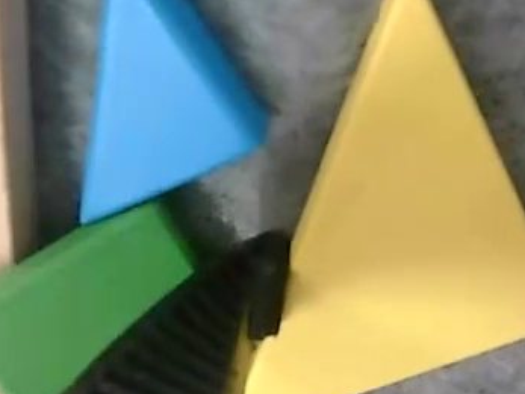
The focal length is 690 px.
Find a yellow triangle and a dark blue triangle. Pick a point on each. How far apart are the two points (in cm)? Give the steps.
Yellow triangle: pixel (421, 273), depth ≈ 11.3 cm
Dark blue triangle: pixel (179, 114), depth ≈ 10.0 cm
Gap in the image plane ≈ 4.5 cm
Depth gap = 11.3 - 10.0 = 1.3 cm
Total distance = √(gap in the image plane² + depth gap²) = √(4.5² + 1.3²) = 4.7 cm
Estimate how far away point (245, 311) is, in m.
0.101
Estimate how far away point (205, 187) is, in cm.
11.3
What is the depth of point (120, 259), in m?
0.112
